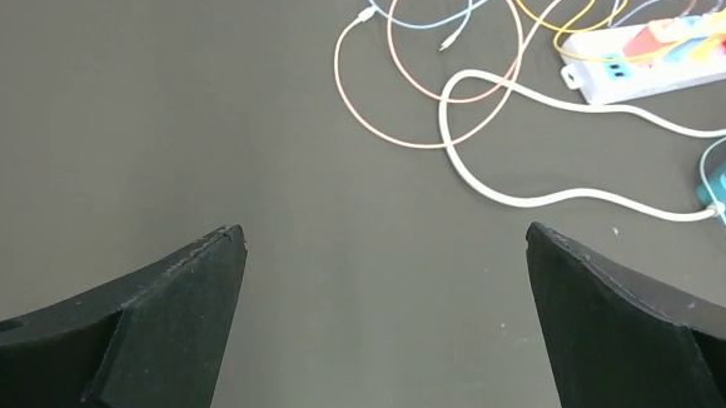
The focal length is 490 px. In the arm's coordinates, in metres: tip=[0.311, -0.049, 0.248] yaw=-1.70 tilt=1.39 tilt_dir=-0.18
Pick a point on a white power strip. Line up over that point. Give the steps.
White power strip: pixel (603, 81)
Where the gripper would land: (306, 355)
Gap right in the image ≈ 0.278 m
Gap up in the image ≈ 0.270 m
Image right, in the arm's axes = (cos(yaw), sin(yaw)) = (cos(-1.70), sin(-1.70)) = (-0.129, -0.992)
Image up, in the arm's axes = (-sin(yaw), cos(yaw)) = (0.992, -0.129)
Move = gap right · image right + gap up · image up = 0.278 · (-0.129, -0.992) + 0.270 · (0.992, -0.129) = (0.232, -0.311) m
New position = tip + move = (0.311, -0.049) + (0.232, -0.311) = (0.543, -0.360) m
Length of the move = √(0.232² + (-0.311)²) = 0.388 m
Already lined up (within 0.02 m)? 0.388 ≥ 0.02, so no
